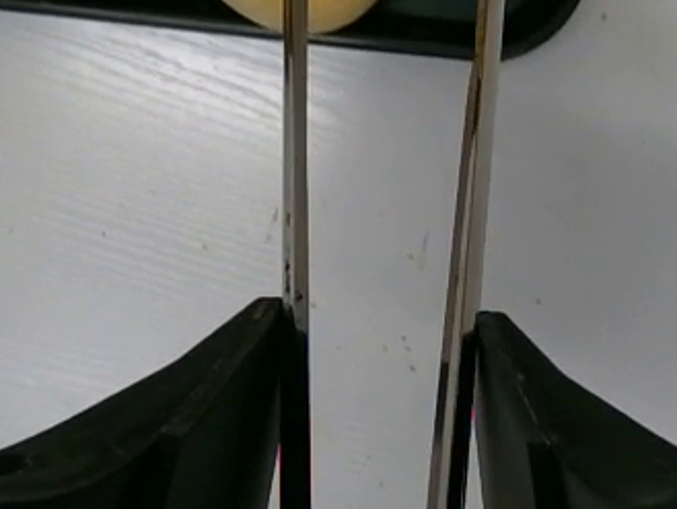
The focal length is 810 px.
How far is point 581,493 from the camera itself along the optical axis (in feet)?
0.21

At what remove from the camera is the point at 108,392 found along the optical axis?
36.6 centimetres

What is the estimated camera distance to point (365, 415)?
1.184 feet

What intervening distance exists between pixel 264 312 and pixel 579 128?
224 mm

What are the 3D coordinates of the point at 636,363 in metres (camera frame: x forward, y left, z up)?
(0.346, -0.131, -0.048)

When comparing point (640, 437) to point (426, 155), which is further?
point (426, 155)

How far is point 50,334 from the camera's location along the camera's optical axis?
1.188ft

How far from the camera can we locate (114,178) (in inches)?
13.55

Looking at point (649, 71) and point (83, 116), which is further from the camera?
point (83, 116)

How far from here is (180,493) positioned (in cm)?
8.8

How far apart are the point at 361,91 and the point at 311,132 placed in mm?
26

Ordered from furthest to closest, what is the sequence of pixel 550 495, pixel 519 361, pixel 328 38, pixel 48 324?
pixel 48 324 > pixel 328 38 > pixel 519 361 > pixel 550 495

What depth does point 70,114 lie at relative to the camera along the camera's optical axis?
1.113 feet

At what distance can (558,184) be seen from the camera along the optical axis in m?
0.33

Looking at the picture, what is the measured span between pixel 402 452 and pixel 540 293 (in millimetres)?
94

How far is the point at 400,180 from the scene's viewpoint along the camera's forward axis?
0.34 meters

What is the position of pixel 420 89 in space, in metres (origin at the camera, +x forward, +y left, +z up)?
(0.326, -0.034, 0.067)

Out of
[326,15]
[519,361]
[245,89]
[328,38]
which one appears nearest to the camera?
[519,361]

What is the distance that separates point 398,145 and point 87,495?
0.28 metres

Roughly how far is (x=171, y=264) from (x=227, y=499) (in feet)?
0.82

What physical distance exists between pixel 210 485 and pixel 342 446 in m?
0.27

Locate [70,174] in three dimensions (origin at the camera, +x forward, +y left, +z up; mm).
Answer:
(345, 110, 34)
